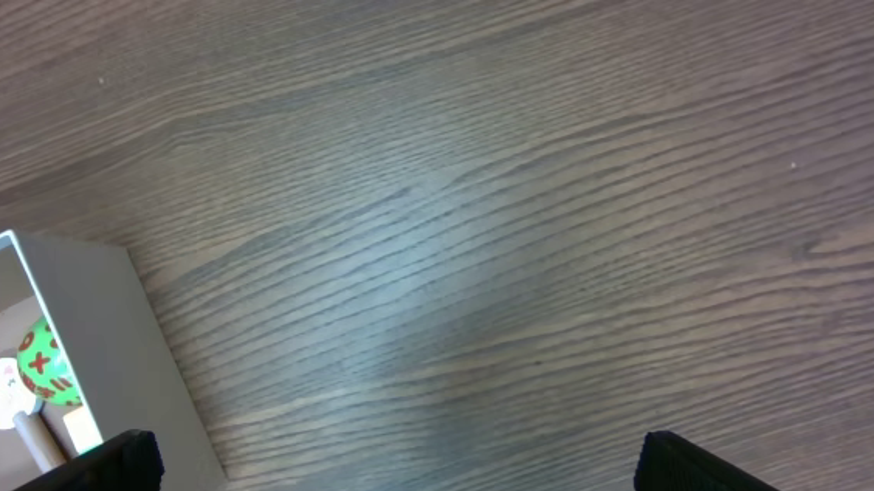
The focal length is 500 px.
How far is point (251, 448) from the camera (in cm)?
35.5
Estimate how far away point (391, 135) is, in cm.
35.7
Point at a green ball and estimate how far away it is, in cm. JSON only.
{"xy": [45, 372], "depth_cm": 29.9}
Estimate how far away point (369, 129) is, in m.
0.358
